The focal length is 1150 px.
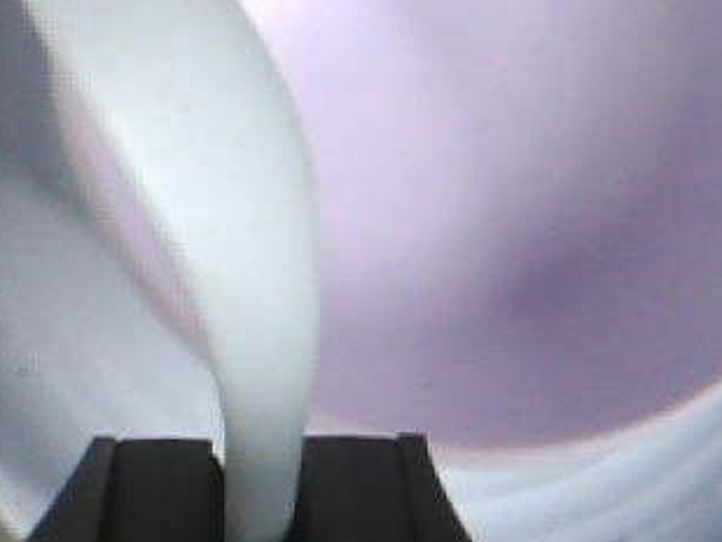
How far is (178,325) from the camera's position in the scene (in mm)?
174

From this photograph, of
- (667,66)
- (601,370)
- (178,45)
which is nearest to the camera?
(178,45)

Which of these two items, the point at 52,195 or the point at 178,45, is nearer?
the point at 178,45

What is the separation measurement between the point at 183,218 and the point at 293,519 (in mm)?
29

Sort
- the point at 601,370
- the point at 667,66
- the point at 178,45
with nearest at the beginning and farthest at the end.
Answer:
the point at 178,45 → the point at 601,370 → the point at 667,66

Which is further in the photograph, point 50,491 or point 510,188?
point 510,188

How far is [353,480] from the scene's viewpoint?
0.355 feet

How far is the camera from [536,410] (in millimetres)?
192

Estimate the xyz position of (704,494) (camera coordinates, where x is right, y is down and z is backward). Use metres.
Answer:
(0.066, 0.043, -0.235)

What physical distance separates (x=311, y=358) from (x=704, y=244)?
124 mm

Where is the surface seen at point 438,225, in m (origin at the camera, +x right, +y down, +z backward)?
(0.016, -0.009, -0.242)

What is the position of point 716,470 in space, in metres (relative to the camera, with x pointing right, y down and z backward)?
(0.069, 0.039, -0.237)

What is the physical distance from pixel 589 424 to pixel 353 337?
0.05 meters

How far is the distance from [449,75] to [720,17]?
0.180 ft

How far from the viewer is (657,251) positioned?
21.8 centimetres

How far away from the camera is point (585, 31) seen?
239 mm

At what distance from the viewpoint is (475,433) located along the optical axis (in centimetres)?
18.2

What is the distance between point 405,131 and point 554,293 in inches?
1.84

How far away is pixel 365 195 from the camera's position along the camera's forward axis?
0.24m

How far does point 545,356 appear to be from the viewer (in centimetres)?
21.1

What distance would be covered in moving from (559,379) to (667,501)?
5.0 centimetres

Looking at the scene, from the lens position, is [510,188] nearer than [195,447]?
No

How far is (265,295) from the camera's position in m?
0.10
